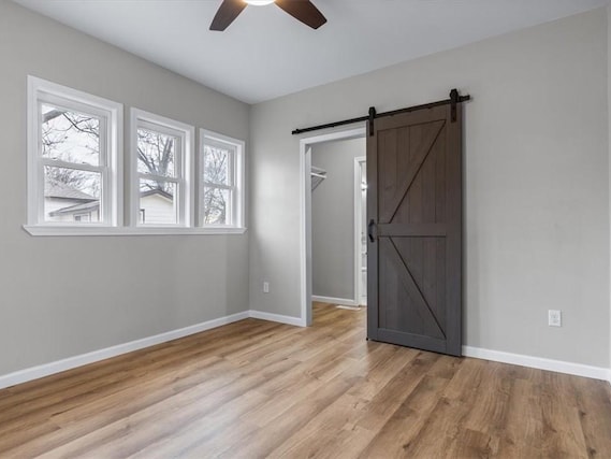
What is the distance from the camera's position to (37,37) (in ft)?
8.74

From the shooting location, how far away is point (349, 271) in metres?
5.30

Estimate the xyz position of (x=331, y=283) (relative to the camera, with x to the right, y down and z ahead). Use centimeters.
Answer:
(40, 83, 550)

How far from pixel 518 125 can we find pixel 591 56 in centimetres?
65

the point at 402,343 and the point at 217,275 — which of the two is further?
the point at 217,275

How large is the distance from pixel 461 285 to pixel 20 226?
11.6 ft

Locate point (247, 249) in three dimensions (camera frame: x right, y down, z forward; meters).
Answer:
(-0.76, 0.27, 4.63)

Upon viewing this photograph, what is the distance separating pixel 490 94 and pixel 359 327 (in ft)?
8.88

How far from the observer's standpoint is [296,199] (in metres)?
4.29

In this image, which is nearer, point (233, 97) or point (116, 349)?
point (116, 349)

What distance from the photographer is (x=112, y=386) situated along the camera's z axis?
8.25 ft

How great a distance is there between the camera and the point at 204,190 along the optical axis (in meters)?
4.07

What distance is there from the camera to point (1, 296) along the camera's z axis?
2.47m

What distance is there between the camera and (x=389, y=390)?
2.47 metres

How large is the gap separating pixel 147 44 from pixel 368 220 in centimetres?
262

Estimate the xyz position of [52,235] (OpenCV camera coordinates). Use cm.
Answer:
(-196, 5, 272)

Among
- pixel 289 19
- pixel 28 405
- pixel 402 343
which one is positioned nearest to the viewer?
pixel 28 405

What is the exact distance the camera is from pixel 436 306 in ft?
10.7

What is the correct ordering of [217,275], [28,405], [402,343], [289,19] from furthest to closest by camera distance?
1. [217,275]
2. [402,343]
3. [289,19]
4. [28,405]

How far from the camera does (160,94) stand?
3558 mm

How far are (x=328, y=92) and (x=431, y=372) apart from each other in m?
3.02

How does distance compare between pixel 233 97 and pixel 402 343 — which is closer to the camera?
pixel 402 343

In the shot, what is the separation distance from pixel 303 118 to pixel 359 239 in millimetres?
1964
